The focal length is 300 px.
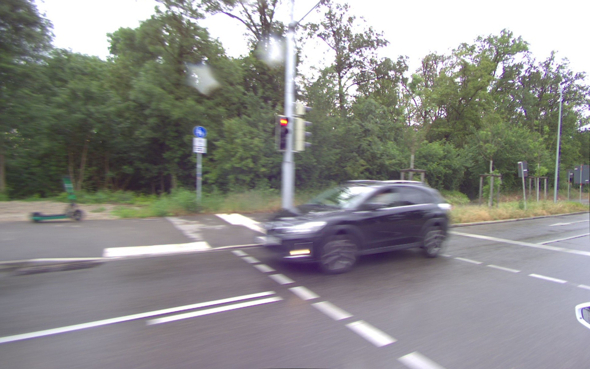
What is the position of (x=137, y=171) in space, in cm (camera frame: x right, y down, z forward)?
(-979, -90, 1854)

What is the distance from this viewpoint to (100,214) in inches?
389

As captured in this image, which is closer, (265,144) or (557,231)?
(557,231)

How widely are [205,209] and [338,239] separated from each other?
7507 mm

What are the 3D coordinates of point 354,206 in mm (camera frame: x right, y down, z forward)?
(1142, 377, 6043)

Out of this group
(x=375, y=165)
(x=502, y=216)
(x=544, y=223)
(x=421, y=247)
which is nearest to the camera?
(x=421, y=247)

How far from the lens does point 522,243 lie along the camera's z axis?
7.95m

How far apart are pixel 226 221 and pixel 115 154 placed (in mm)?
11744

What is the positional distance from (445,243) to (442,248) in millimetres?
204

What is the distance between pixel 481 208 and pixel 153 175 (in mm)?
17771

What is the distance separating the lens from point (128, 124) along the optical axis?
17486 mm

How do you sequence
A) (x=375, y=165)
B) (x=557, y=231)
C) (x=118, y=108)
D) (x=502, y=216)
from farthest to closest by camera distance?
(x=375, y=165), (x=118, y=108), (x=502, y=216), (x=557, y=231)

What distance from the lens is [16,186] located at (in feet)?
50.5

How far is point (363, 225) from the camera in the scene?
5.46m

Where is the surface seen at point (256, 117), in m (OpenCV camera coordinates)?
(-2.14, -3.45, 15.76)

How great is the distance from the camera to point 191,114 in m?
14.7

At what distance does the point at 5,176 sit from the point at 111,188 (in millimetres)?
4813

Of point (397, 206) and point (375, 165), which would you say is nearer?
point (397, 206)

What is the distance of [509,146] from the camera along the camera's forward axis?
87.7ft

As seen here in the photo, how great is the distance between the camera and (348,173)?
18673 millimetres

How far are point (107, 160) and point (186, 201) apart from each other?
1013 cm

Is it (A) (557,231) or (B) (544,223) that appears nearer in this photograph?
(A) (557,231)

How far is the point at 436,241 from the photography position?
663cm
